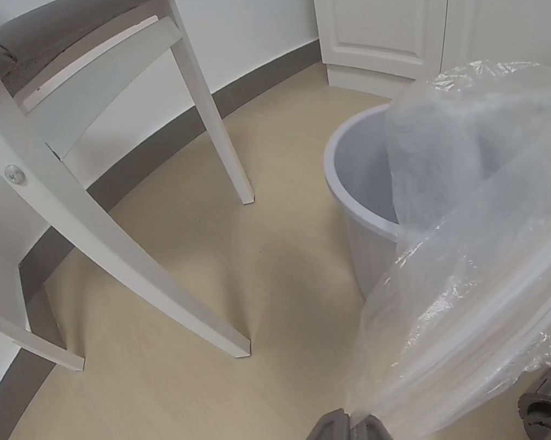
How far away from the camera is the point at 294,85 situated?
3.374ft

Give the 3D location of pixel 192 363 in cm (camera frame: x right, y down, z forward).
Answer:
(-14.5, 22.6, 42.3)

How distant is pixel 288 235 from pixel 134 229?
0.41m

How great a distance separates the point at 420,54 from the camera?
0.63 m

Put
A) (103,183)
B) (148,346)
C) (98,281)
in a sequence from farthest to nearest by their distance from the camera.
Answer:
(103,183), (98,281), (148,346)

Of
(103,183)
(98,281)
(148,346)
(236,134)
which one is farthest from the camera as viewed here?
(236,134)

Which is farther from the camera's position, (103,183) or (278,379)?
(103,183)

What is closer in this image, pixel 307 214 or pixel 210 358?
pixel 210 358

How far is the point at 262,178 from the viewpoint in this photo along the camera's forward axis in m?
0.68

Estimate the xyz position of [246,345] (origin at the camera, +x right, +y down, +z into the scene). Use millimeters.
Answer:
(-49, 185, 399)

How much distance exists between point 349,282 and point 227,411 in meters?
0.28

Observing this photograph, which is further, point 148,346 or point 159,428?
point 148,346

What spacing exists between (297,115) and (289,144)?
6.19 inches

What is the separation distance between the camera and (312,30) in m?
1.05

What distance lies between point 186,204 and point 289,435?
55.6 centimetres

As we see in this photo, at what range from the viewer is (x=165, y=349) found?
17.94 inches

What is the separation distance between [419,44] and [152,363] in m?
0.93

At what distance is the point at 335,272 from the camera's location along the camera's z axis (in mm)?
456

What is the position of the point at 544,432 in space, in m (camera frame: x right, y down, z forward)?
(0.276, 0.220, 0.150)

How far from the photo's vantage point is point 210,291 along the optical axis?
1.658 feet

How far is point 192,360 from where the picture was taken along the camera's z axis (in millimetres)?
426

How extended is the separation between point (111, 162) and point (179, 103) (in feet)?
0.84

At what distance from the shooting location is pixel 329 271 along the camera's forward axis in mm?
461
